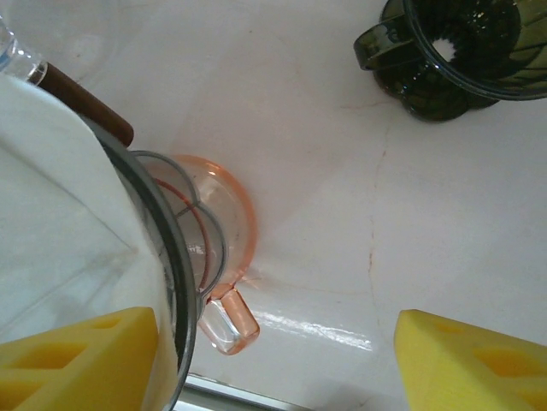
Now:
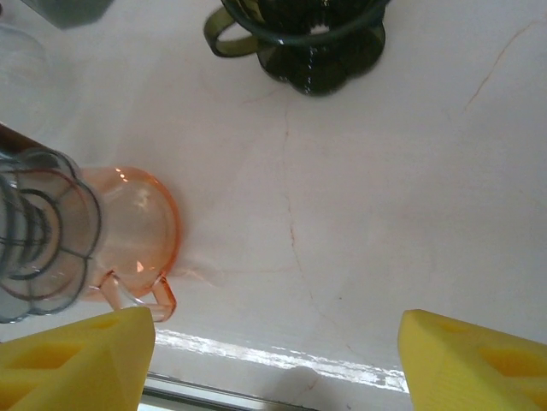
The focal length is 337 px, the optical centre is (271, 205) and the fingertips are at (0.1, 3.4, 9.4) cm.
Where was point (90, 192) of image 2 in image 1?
[208, 216]
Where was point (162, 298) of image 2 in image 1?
[246, 321]
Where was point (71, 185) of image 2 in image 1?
[189, 207]
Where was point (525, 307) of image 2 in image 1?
out of view
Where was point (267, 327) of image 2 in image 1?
[328, 344]
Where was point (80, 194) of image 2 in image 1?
[198, 217]
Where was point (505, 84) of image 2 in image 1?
out of view
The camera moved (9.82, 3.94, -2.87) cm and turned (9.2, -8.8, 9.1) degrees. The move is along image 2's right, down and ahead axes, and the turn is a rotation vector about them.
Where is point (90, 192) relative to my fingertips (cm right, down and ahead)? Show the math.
In image 1: (208, 216)
Lens distortion: small
Corrected for the turn = (208, 216) rotated by (-9.2, 8.8, -9.1) degrees = (266, 276)
Disparity in x = 266 - 90 = 176 px
Pixels from centre = 266 - 271 = -5 px
Depth = (focal length * move right - pixels from centre * move ahead) / disparity = (337 * 9.82 - (-5) * (-2.87)) / 176 = (3309.34 - 14.35) / 176 = 3294.99 / 176 = 18.7 cm
Right of the camera = (x - centre x) * depth / focal length = (90 - 271) * 18.7 / 337 = -10.0 cm
Down from the camera = (y - centre y) * depth / focal length = (192 - 205) * 18.7 / 337 = -0.7 cm
Offset = (right, down, depth) - fingertips = (-10.0, -0.7, 18.7) - (0.1, 3.4, 9.4) = (-10.1, -4.1, 9.3) cm
Would closing now pinch that exact spot? no
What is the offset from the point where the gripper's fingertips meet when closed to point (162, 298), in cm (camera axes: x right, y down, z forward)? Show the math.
In image 1: (246, 321)
Lens distortion: small
Corrected for the turn = (246, 321) rotated by (-9.2, 8.8, -9.1) degrees = (323, 385)
Disparity in x = 323 - 162 = 161 px
Pixels from centre = 323 - 271 = 52 px
Depth = (focal length * move right - pixels from centre * move ahead) / disparity = (337 * 9.82 - 52 * (-2.87)) / 161 = (3309.34 - (-149.24)) / 161 = 3458.58 / 161 = 21.5 cm
Right of the camera = (x - centre x) * depth / focal length = (162 - 271) * 21.5 / 337 = -7.0 cm
Down from the camera = (y - centre y) * depth / focal length = (298 - 205) * 21.5 / 337 = 5.9 cm
Offset = (right, down, depth) - fingertips = (-7.0, 5.9, 21.5) - (0.1, 3.4, 9.4) = (-7.1, 2.5, 12.1) cm
Would closing now pinch that exact spot? no
